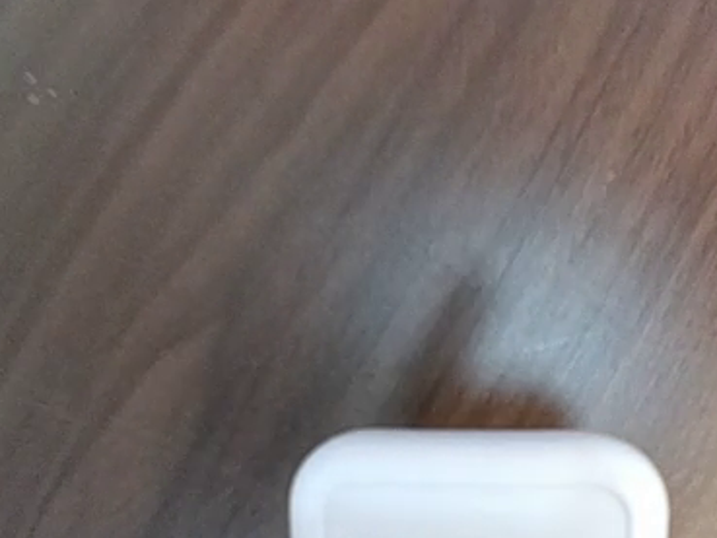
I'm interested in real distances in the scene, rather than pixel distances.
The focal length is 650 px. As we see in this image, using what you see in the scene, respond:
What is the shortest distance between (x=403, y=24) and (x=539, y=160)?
5.1cm

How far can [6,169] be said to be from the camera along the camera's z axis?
0.599ft

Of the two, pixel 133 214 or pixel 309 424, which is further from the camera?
pixel 133 214

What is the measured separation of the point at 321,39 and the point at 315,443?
10.1cm

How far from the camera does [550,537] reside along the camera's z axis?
0.07 m

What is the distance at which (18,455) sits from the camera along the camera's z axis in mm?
164

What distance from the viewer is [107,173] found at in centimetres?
17.2

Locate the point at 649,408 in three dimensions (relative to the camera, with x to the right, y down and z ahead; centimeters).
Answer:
(6.2, 3.0, 12.9)

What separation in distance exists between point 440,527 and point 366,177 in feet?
0.32

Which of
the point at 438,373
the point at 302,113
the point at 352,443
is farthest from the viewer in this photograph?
the point at 302,113

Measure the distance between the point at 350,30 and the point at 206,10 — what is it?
4.5cm

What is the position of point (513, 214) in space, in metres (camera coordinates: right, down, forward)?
(0.035, -0.012, 0.144)

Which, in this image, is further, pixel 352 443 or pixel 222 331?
pixel 222 331

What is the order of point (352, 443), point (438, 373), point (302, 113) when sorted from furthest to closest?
point (302, 113)
point (438, 373)
point (352, 443)

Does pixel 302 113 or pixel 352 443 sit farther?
pixel 302 113

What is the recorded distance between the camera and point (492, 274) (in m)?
0.14

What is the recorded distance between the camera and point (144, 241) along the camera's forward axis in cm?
16.5

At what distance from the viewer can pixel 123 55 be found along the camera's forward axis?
179 millimetres

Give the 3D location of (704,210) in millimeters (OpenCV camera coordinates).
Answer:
(78, -15, 134)

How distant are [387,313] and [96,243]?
83mm

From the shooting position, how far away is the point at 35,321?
0.555ft

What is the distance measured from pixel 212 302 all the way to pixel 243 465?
0.129 feet

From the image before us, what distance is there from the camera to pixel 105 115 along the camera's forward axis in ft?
0.58
